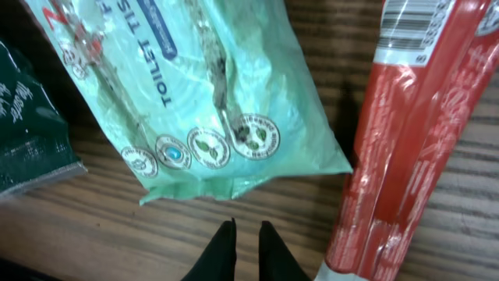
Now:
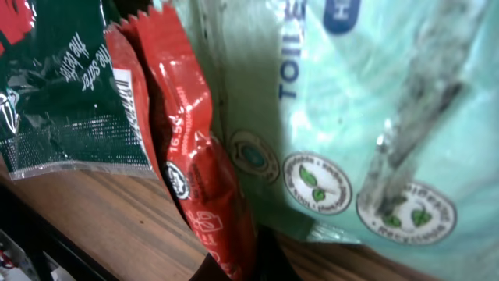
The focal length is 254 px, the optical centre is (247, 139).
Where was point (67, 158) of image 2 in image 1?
[14, 183]
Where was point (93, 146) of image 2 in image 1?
[33, 163]
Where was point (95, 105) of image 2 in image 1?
[26, 130]
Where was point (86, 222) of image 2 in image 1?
[52, 246]
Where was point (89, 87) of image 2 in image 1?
[18, 118]
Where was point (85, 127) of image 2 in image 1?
[22, 150]
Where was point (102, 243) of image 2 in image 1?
[73, 262]
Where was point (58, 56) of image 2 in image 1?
out of view
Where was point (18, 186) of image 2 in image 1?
out of view
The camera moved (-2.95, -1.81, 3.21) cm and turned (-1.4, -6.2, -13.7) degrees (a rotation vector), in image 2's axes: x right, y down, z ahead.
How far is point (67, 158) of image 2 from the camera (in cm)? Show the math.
Match in image 1: (14, 183)
Lens distortion: small
Without the rotation = (14, 183) rotated by (1.4, 6.2, 13.7) degrees = (58, 125)
Shift in y = 125 − 158 = -33 px
Pixels from centre = 125 − 139 = -14 px
Depth = (focal length × move down − pixels from centre × move ahead) ÷ shift = (254 × (-1.81) − (-14) × 3.21) ÷ (-33) = (-459.74 − (-44.94)) ÷ (-33) = -414.8 ÷ (-33) = 12.6 cm
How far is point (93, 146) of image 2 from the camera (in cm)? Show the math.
Match in image 1: (33, 163)
Lens distortion: small
Without the rotation = (33, 163) rotated by (1.4, 6.2, 13.7) degrees = (77, 111)
Shift in y = 111 − 146 = -35 px
Pixels from centre = 111 − 139 = -28 px
Depth = (focal length × move down − pixels from centre × move ahead) ÷ shift = (254 × (-1.81) − (-28) × 3.21) ÷ (-35) = (-459.74 − (-89.88)) ÷ (-35) = -369.86 ÷ (-35) = 10.6 cm
